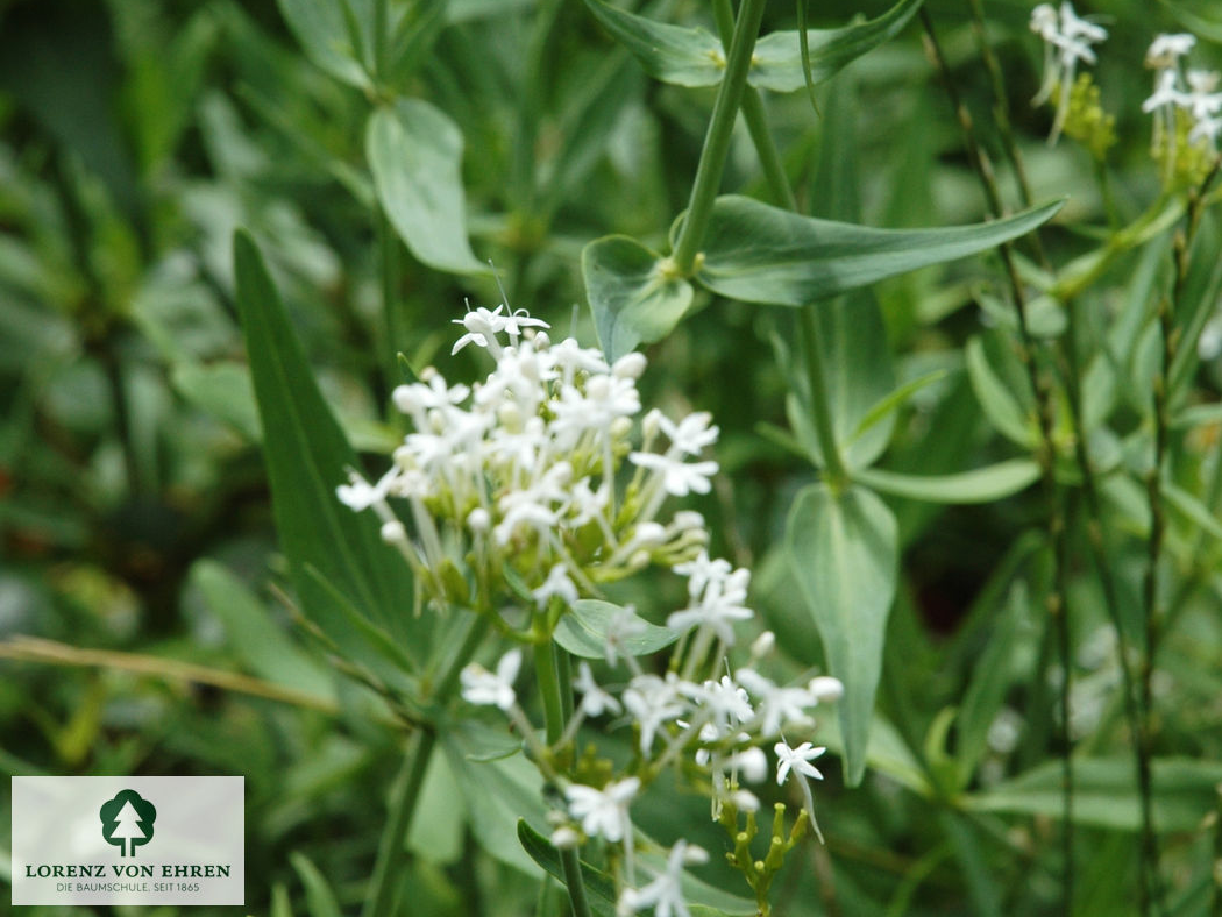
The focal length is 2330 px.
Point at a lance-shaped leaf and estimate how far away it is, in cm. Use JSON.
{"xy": [313, 476], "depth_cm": 40.3}
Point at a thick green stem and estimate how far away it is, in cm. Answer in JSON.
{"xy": [769, 164], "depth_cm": 38.2}
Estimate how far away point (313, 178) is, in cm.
54.3
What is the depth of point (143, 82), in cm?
58.1
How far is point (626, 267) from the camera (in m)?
0.38
